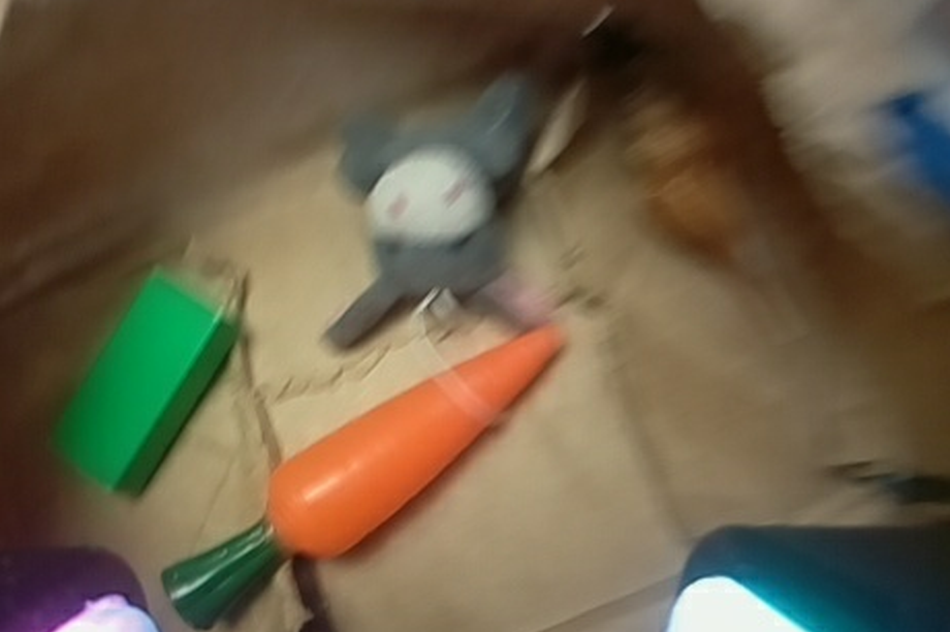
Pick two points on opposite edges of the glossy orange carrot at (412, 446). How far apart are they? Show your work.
Physical size ≈ 12.6 cm
Edge pixels: (169, 594), (546, 366)
Apparent size = sqrt((546 - 169)^2 + (594 - 366)^2) = 441 px
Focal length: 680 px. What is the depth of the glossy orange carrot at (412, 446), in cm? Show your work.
Depth = focal length * physical size / apparent size = 680 * 12.6 / 441 = 19.4 cm
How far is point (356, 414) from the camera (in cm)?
21.8
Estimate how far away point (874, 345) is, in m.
0.172
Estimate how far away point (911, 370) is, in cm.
15.7
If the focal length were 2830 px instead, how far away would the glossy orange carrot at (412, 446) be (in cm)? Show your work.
Depth = focal length * physical size / apparent size = 2830 * 12.6 / 441 = 80.9 cm
